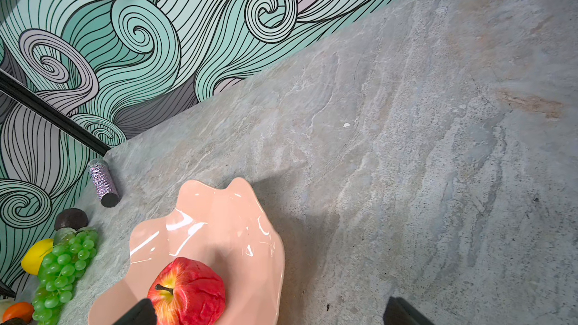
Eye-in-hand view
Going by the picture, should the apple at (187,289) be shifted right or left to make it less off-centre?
Right.
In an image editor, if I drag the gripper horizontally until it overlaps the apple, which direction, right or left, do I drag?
Left.
